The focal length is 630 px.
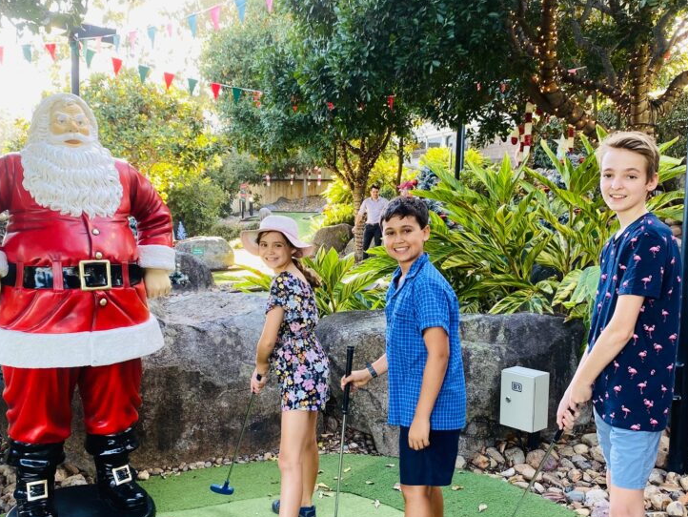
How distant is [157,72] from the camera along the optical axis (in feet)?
59.8

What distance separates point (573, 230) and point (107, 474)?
10.4 feet

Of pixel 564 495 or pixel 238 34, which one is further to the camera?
pixel 238 34

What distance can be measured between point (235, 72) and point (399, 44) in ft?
33.3

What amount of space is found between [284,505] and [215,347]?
1.34m

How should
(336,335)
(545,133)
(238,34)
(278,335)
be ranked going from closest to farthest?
(278,335), (336,335), (545,133), (238,34)

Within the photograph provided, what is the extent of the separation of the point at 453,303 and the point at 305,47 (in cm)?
554

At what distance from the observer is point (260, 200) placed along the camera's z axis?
87.4 feet

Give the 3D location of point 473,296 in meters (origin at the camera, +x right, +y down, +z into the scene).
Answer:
(0.88, 0.26, 4.39)

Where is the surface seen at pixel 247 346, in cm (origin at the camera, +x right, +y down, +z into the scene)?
(-56, 51, 358)

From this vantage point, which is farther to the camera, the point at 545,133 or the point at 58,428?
the point at 545,133

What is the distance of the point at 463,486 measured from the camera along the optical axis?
3.21 metres

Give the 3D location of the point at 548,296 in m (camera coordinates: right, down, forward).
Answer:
(1.32, 0.25, 4.16)

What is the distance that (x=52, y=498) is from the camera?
270 cm

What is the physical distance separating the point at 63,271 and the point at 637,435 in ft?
7.08

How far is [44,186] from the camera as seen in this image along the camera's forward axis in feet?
8.43

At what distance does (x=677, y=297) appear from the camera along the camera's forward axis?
6.17 ft

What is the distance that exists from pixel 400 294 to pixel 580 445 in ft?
6.80

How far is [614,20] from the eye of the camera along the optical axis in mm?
7230

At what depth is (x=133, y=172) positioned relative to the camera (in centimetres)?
292

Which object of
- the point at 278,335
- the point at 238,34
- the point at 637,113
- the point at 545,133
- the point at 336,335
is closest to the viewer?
the point at 278,335

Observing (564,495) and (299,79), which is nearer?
(564,495)

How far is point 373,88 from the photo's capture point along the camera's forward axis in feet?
19.9
